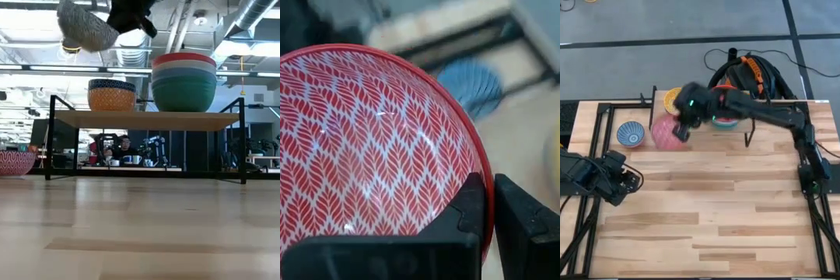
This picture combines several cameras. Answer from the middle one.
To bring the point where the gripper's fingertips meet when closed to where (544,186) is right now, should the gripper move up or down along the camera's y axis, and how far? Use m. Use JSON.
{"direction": "down", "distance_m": 0.026}

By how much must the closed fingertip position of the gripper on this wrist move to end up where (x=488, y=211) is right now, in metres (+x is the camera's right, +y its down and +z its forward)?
(-0.006, 0.007, -0.017)

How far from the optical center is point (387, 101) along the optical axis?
0.144 metres

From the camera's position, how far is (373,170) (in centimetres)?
15.8

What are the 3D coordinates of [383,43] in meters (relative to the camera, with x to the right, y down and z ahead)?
(-0.078, -0.215, 0.584)

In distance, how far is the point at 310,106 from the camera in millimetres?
154

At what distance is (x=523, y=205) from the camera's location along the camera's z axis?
0.229 feet

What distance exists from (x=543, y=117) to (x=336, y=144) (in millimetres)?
208

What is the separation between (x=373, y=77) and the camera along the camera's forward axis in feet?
0.448

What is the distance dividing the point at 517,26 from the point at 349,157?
49.3 cm

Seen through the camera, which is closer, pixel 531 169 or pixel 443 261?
pixel 443 261

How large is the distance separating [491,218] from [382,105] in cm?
8.9

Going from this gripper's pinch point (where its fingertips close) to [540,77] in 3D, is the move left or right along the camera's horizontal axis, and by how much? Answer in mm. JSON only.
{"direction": "right", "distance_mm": 205}

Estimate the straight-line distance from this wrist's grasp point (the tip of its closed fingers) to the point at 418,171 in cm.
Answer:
5.2

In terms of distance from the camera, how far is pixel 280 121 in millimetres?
155

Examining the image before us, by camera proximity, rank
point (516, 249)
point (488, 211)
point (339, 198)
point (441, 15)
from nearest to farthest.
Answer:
point (516, 249) < point (488, 211) < point (339, 198) < point (441, 15)

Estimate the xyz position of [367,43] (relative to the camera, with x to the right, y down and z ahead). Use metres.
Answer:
(-0.115, -0.216, 0.595)

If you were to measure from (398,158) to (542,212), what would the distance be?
9.9 cm

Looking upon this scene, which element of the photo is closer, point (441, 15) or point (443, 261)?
point (443, 261)

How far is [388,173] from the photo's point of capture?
154 millimetres

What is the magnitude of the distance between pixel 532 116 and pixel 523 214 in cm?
22.4

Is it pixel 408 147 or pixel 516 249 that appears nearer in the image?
pixel 516 249

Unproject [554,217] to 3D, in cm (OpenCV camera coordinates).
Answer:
(3.5, 2.1, 6.1)

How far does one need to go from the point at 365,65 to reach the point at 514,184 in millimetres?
92

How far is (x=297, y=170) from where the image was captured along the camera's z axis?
0.532 feet

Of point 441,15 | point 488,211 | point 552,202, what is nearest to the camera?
point 488,211

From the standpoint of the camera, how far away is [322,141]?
0.531 ft
